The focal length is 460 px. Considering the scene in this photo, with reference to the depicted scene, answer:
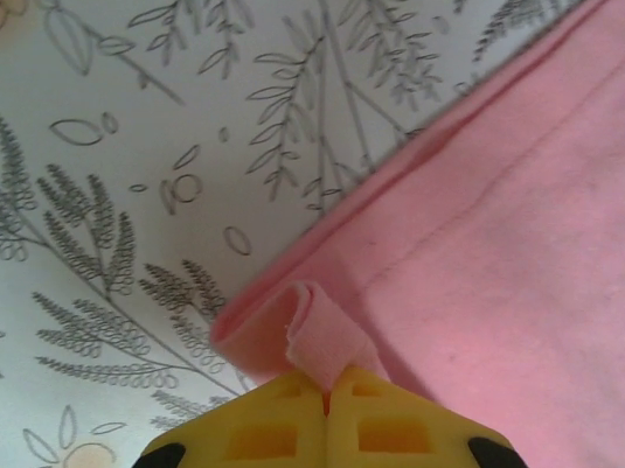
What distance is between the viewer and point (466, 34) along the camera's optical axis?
11.2 centimetres

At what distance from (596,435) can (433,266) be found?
0.10 meters

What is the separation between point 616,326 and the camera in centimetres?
14.7

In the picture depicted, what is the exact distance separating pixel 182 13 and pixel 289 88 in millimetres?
26

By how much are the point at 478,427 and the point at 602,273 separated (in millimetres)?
100

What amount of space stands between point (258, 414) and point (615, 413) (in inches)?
5.69

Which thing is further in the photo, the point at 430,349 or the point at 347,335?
the point at 430,349

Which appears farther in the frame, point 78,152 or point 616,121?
point 616,121

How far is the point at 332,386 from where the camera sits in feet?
0.27

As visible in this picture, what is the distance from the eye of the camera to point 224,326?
10.8 centimetres

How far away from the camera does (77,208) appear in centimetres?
9.2

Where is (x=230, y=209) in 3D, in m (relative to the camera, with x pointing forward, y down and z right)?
(0.102, -0.006, -0.018)

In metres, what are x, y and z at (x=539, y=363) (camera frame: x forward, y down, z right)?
(0.140, 0.040, 0.070)

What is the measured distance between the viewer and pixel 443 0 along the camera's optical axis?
0.11 meters

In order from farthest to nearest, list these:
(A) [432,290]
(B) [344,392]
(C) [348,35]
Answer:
(A) [432,290] → (C) [348,35] → (B) [344,392]

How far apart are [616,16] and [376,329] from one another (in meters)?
0.11

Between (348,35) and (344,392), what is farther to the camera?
(348,35)

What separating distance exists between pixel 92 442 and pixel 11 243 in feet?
0.16

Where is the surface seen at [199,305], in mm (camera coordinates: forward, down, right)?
(105, 16, -26)

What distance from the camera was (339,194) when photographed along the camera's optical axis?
11.0 cm

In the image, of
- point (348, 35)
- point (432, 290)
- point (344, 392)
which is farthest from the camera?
point (432, 290)

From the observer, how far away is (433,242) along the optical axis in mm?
119

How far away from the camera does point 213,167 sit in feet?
0.33
